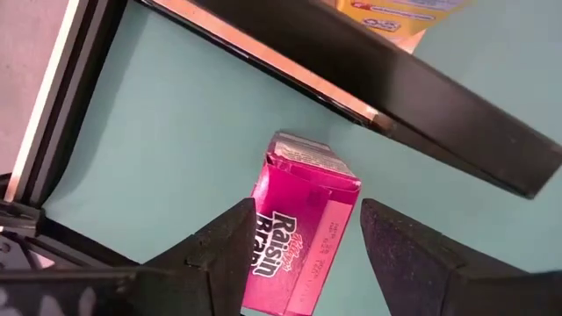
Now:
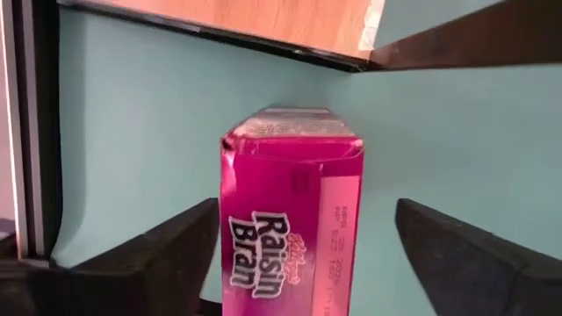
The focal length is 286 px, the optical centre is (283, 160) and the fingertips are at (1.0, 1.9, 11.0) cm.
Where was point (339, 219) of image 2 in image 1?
[331, 231]
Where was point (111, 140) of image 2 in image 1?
[135, 121]
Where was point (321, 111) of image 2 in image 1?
[324, 147]
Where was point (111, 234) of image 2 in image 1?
[106, 200]
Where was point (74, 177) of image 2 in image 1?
[88, 143]
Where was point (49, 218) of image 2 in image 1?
[53, 173]
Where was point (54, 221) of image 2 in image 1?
[54, 176]
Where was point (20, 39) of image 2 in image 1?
[87, 23]
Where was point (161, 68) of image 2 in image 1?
[202, 77]
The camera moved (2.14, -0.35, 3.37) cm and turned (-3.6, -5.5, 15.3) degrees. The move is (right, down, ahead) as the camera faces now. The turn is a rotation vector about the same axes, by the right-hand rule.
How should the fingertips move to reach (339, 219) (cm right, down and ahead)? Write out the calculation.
In image 1: (331, 231)
Lens distortion: small
Corrected for the turn = (331, 231) rotated by (3.6, 5.5, -15.3) degrees = (374, 195)
Parallax in x = 374 - 339 = 35 px
Pixels from centre = 374 - 283 = 91 px
Depth = (focal length * move right - pixels from centre * move ahead) / parallax = (286 * 2.14 - 91 * 3.37) / 35 = (612.04 - 306.67) / 35 = 305.37 / 35 = 8.7 cm
Right of the camera = (x - centre x) * depth / focal length = (339 - 283) * 8.7 / 286 = 1.7 cm
Down from the camera = (y - centre y) * depth / focal length = (219 - 160) * 8.7 / 286 = 1.8 cm
Offset = (right, down, depth) - fingertips = (1.7, 1.8, 8.7) - (1.0, 1.9, 11.0) = (0.7, -0.1, -2.3) cm
Between the fingers? yes
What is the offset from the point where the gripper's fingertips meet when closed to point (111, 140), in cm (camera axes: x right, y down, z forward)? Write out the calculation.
In image 1: (135, 121)
Lens distortion: small
Corrected for the turn = (135, 121) rotated by (3.6, 5.5, -15.3) degrees = (160, 140)
Parallax in x = 160 - 111 = 49 px
Pixels from centre = 160 - 283 = -123 px
Depth = (focal length * move right - pixels from centre * move ahead) / parallax = (286 * 2.14 - (-123) * 3.37) / 49 = (612.04 - (-414.51)) / 49 = 1026.55 / 49 = 20.9 cm
Right of the camera ~ -12.7 cm
Down from the camera ~ -1.5 cm
Offset = (right, down, depth) - fingertips = (-12.7, -1.5, 20.9) - (1.0, 1.9, 11.0) = (-13.7, -3.4, 9.9) cm
Between the fingers? no
